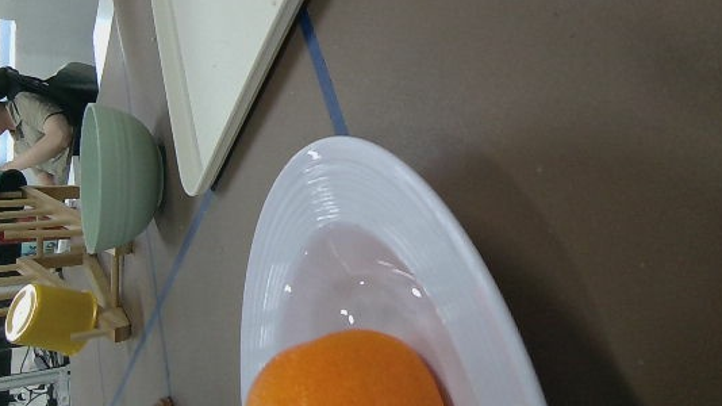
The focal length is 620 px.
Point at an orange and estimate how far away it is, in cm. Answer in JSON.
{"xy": [352, 393], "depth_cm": 18.2}
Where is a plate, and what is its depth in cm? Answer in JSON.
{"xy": [357, 248], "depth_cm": 22.2}
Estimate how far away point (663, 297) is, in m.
0.148
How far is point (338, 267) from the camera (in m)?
0.236
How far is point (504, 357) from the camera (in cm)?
13.3
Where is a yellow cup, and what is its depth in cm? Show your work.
Location: (45, 314)
Opposite edges: (10, 307), (93, 327)
Size in pixels = sqrt((93 - 10)^2 + (327 - 307)^2) = 85 px
Physical size ≈ 9.2 cm
Depth = focal length * physical size / size in pixels = 620 * 9.2 / 85 = 67.1 cm
